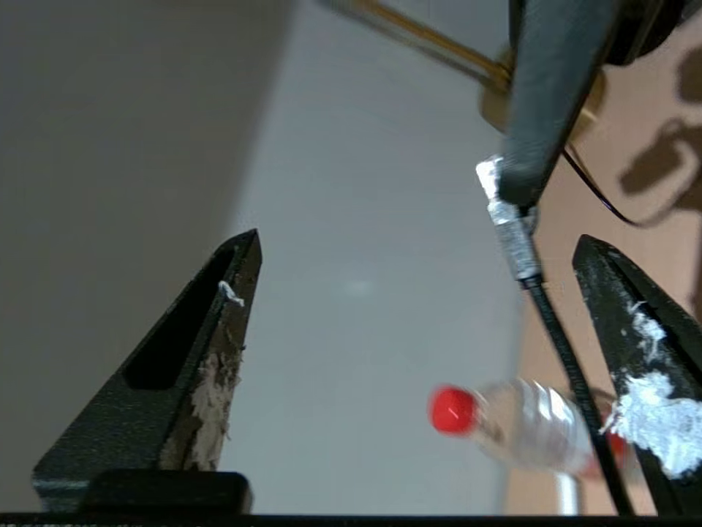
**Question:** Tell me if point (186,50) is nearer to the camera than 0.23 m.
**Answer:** no

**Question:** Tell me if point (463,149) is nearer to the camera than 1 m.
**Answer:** yes

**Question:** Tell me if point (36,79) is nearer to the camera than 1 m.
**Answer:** yes

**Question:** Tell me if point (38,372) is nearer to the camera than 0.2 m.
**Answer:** no

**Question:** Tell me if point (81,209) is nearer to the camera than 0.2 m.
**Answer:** no

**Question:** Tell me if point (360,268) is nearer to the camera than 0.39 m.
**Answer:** no

